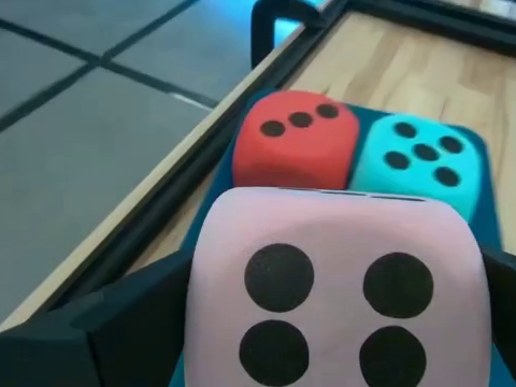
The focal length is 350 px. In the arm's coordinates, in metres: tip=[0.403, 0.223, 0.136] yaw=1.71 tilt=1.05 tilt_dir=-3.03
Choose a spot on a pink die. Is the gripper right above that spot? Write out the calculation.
Pink die: pixel (339, 289)
Where the gripper would land: (338, 257)
Offset right in the image ≈ -0.003 m
Offset up in the image ≈ -0.021 m
Image right, in the arm's axes = (cos(yaw), sin(yaw)) = (cos(1.71), sin(1.71)) = (-0.139, 0.990)
Image up, in the arm's axes = (-sin(yaw), cos(yaw)) = (-0.990, -0.139)
Move = offset right × image right + offset up × image up = -0.003 × (-0.139, 0.990) + (-0.021) × (-0.990, -0.139) = (0.021, 0.000) m
Target = tip + move = (0.403, 0.223) + (0.021, 0.000) = (0.424, 0.223) m
Distance to move = √(0.021² + 0.000²) = 0.021 m
Lined up (within 0.02 m)? 0.021 ≥ 0.02, so no
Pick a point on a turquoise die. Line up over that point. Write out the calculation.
Turquoise die: pixel (419, 160)
Where the gripper would land: (338, 257)
Offset right in the image ≈ 0.066 m
Offset up in the image ≈ 0.107 m
Image right, in the arm's axes = (cos(yaw), sin(yaw)) = (cos(1.71), sin(1.71)) = (-0.139, 0.990)
Image up, in the arm's axes = (-sin(yaw), cos(yaw)) = (-0.990, -0.139)
Move = offset right × image right + offset up × image up = 0.066 × (-0.139, 0.990) + 0.107 × (-0.990, -0.139) = (-0.115, 0.050) m
Target = tip + move = (0.403, 0.223) + (-0.115, 0.050) = (0.288, 0.273) m
Distance to move = √((-0.115)² + 0.050²) = 0.125 m
Lined up already (within 0.02 m)? 0.125 ≥ 0.02, so no
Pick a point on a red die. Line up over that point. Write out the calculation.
Red die: pixel (298, 134)
Where the gripper would land: (338, 257)
Offset right in the image ≈ -0.013 m
Offset up in the image ≈ 0.124 m
Image right, in the arm's axes = (cos(yaw), sin(yaw)) = (cos(1.71), sin(1.71)) = (-0.139, 0.990)
Image up, in the arm's axes = (-sin(yaw), cos(yaw)) = (-0.990, -0.139)
Move = offset right × image right + offset up × image up = -0.013 × (-0.139, 0.990) + 0.124 × (-0.990, -0.139) = (-0.121, -0.030) m
Target = tip + move = (0.403, 0.223) + (-0.121, -0.030) = (0.282, 0.193) m
Distance to move = √((-0.121)² + (-0.030)²) = 0.125 m
Lined up already (within 0.02 m)? 0.125 ≥ 0.02, so no
